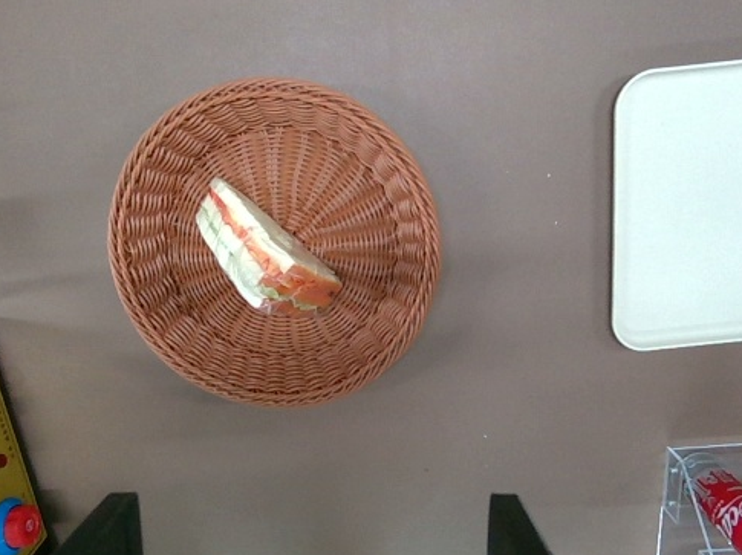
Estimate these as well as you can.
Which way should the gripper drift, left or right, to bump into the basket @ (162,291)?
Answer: Left.
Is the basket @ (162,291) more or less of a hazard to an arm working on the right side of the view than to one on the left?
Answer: Less.
